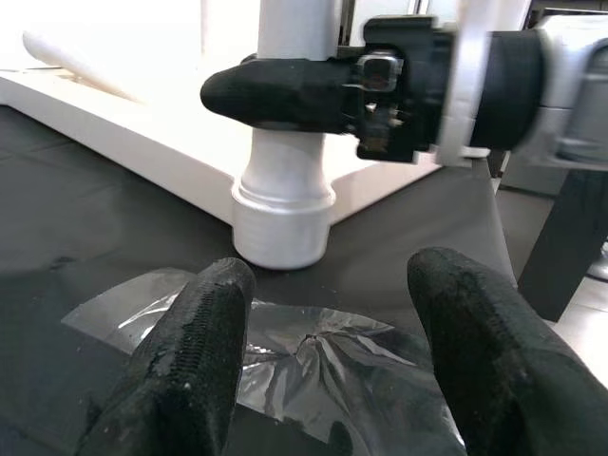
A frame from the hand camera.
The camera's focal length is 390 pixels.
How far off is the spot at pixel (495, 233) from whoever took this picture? 11.8 inches
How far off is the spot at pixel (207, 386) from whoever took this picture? 2.5 inches
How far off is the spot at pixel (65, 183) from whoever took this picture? 11.6 inches
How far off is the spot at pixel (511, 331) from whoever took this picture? 2.5 inches
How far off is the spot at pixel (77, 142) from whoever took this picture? 14.7 inches
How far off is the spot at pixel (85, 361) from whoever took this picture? 6.0 inches
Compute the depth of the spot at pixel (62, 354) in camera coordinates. 6.1 inches
